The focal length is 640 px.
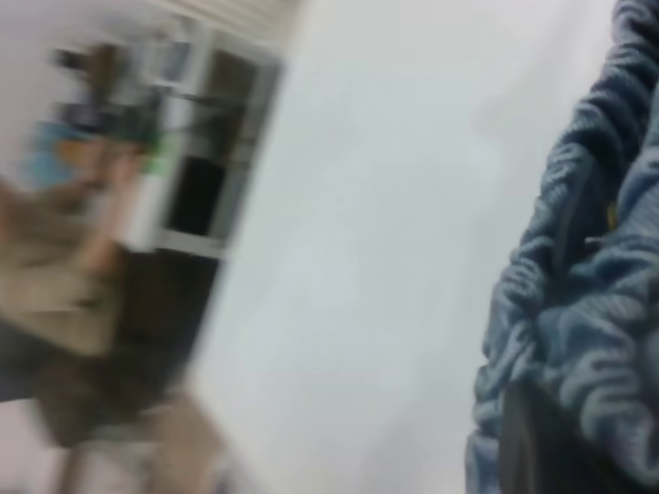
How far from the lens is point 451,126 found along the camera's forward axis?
492 millimetres

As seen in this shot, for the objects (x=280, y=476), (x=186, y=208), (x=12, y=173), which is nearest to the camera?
(x=280, y=476)

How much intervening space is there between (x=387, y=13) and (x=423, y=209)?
0.735ft

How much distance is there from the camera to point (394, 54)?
586 millimetres

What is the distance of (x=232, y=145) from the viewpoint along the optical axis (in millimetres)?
1720

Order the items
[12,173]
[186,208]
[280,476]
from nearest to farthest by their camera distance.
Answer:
[280,476] → [186,208] → [12,173]

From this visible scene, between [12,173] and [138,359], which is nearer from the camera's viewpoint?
[138,359]

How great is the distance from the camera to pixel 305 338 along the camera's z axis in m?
0.61

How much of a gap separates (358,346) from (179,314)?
148.2cm

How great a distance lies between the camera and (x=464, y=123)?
1.574 feet

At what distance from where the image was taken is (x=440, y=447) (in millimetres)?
432

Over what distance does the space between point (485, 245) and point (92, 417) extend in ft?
6.01

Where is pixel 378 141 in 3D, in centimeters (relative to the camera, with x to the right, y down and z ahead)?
(4.3, -9.4, 57.2)

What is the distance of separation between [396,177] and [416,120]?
0.05m

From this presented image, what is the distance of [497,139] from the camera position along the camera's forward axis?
1.471 feet

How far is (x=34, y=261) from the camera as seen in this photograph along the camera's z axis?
1849 millimetres

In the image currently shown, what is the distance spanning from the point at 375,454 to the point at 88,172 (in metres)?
2.02

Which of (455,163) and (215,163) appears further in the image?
(215,163)

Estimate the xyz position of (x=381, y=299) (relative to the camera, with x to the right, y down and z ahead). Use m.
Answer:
(0.042, 0.043, 0.520)

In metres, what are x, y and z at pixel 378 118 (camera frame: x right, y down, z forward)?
(0.044, -0.116, 0.583)

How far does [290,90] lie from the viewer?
2.526 ft

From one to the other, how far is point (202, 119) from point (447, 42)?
1.21 m
